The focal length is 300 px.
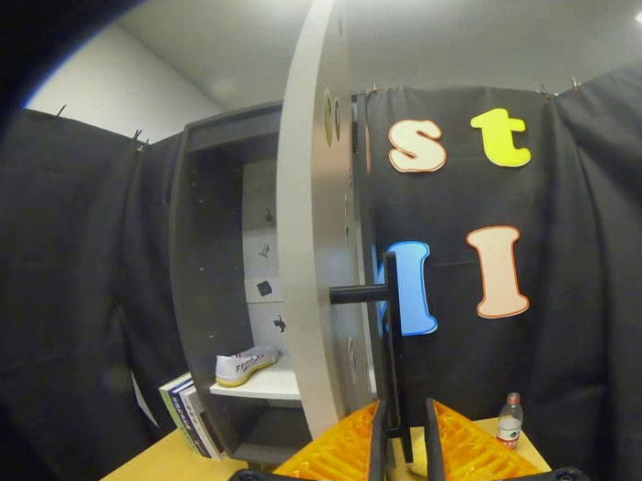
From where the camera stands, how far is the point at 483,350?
92.0 cm

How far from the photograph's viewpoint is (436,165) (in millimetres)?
1125

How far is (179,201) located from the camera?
0.559m

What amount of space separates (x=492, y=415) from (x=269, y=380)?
3.041 ft

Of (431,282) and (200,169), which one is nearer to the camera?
(200,169)

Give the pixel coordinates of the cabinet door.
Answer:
(312,246)

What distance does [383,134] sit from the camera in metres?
1.225

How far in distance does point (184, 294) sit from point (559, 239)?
1199 mm

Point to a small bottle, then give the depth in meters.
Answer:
(510, 420), 0.503 meters

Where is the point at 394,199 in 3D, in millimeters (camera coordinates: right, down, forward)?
(279, -190, 1152)

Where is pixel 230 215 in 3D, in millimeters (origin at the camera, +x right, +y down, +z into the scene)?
(-251, -82, 799)

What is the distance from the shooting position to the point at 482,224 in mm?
1011

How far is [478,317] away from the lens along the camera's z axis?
3.125 ft

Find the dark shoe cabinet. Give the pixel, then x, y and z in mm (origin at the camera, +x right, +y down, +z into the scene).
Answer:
(213, 265), at (-261, 56, 687)

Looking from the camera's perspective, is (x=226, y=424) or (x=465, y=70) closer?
(x=226, y=424)

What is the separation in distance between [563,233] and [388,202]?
27.84 inches

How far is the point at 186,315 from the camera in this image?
545 millimetres

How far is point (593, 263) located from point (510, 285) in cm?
36.7

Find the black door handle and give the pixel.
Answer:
[392, 347]

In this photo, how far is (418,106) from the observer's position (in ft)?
3.936

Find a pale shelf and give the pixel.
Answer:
[262,386]
